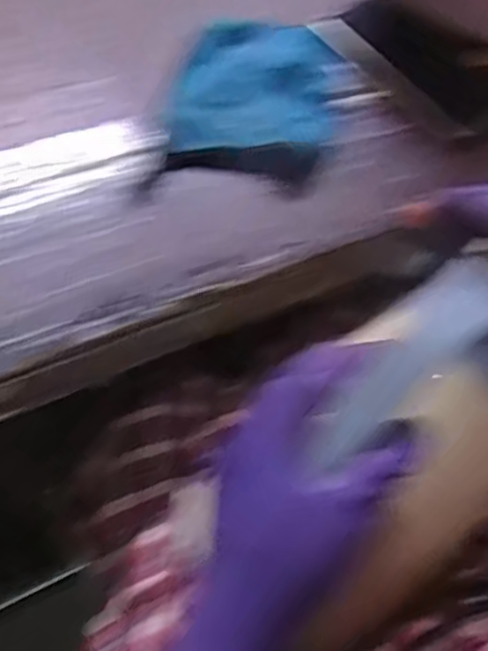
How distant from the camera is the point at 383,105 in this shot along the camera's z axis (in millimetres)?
514

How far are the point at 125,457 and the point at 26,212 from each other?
187 millimetres

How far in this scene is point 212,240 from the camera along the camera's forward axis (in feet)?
1.47

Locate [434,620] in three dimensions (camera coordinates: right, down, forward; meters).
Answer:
(0.102, 0.157, 0.337)

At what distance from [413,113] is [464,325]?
0.26m

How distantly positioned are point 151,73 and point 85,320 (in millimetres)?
218

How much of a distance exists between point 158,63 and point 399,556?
0.41m

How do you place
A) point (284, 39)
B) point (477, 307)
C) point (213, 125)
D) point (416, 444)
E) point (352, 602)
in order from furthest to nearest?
point (284, 39) → point (213, 125) → point (352, 602) → point (477, 307) → point (416, 444)

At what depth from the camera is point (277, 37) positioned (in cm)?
53.8

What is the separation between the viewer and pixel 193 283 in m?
0.43

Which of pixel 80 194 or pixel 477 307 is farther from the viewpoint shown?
pixel 80 194

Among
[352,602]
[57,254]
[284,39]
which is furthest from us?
[284,39]

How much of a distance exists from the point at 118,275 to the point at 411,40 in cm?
33.0

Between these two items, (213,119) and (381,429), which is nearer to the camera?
(381,429)

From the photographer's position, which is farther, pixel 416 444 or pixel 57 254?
pixel 57 254

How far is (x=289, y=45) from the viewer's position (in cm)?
53.3

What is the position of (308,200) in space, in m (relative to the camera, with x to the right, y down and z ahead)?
(0.047, -0.091, 0.465)

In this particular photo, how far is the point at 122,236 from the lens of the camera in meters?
0.44

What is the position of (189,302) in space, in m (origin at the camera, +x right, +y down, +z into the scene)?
(-0.036, -0.015, 0.427)

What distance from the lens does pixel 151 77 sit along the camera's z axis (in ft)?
1.66

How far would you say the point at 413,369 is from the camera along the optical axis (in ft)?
1.02

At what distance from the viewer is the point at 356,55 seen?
536 millimetres

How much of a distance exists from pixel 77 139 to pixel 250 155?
12.7 cm
